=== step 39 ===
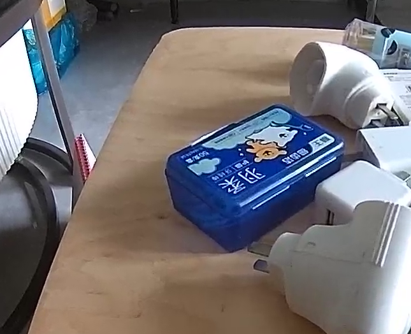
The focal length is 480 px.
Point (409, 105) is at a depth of 29.2 centimetres.
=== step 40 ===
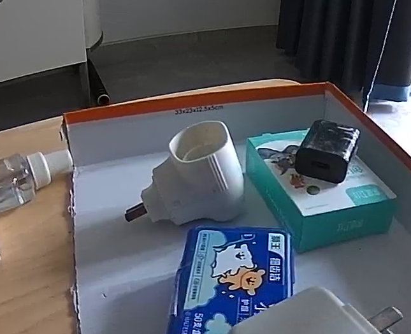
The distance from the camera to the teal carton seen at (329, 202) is 27.7 centimetres.
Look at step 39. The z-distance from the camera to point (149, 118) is 34.8 centimetres.
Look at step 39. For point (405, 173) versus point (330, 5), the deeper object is point (330, 5).
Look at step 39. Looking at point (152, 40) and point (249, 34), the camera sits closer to point (249, 34).
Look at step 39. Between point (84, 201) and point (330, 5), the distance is 142.3 centimetres.
